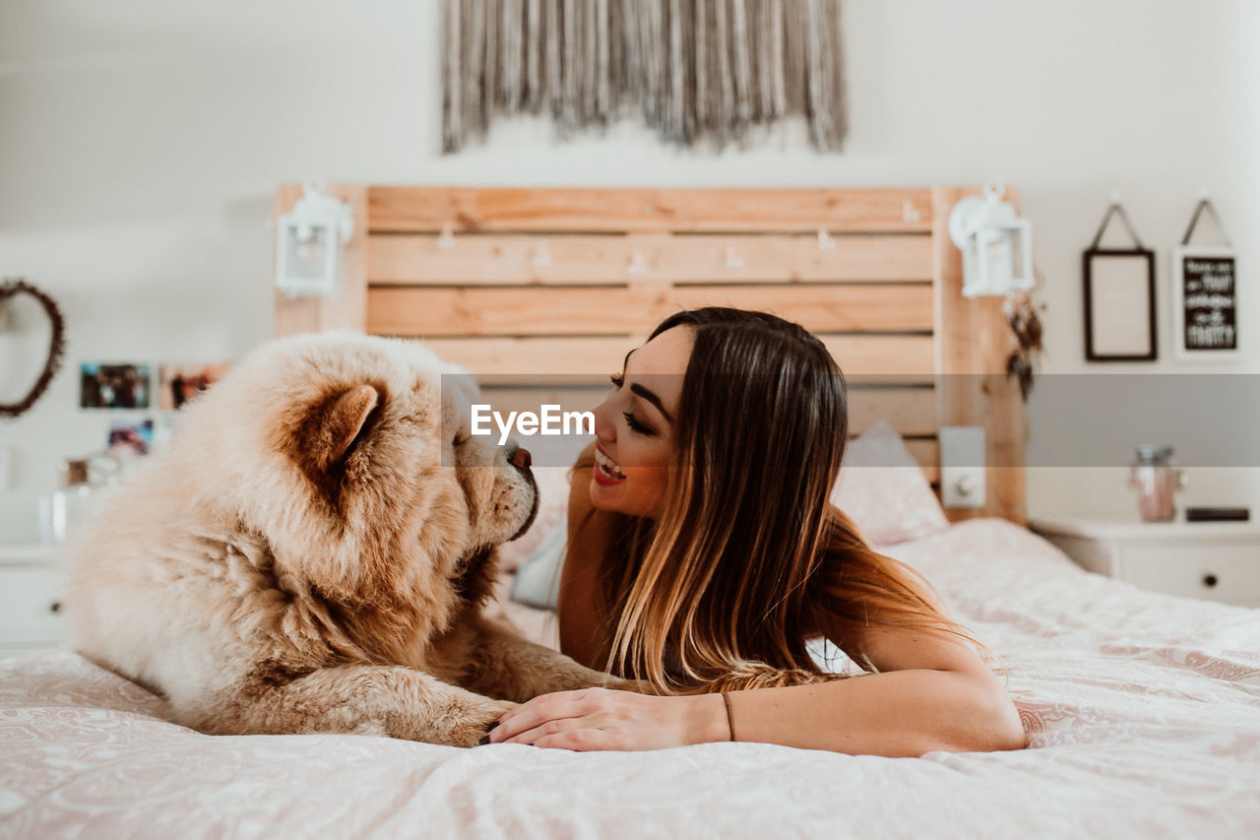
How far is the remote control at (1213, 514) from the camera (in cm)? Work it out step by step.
Opposite edges: (1185, 514), (1250, 514)
Real span across the view ≈ 22.2 cm
Span in pixels = 1250 - 1185 = 65 px
Focal length ≈ 800 px
Depth = focal length · real span / span in pixels = 800 · 22.2 / 65 = 273.2 cm
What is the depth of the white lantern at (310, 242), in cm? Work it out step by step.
Opposite edges: (311, 187), (311, 296)
Real span across the view ≈ 37.0 cm
Span in pixels = 296 - 187 = 109 px
Depth = focal length · real span / span in pixels = 800 · 37.0 / 109 = 271.6 cm
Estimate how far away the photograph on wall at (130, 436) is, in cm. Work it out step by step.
Opposite edges: (107, 436), (153, 436)
Real span across the view ≈ 16.9 cm
Span in pixels = 153 - 107 = 46 px
Depth = focal length · real span / span in pixels = 800 · 16.9 / 46 = 293.9 cm
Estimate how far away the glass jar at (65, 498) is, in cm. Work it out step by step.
Opposite edges: (90, 461), (43, 536)
Real span across the view ≈ 29.6 cm
Span in pixels = √((90 - 43)² + (536 - 461)²) = 89 px
Depth = focal length · real span / span in pixels = 800 · 29.6 / 89 = 266.1 cm
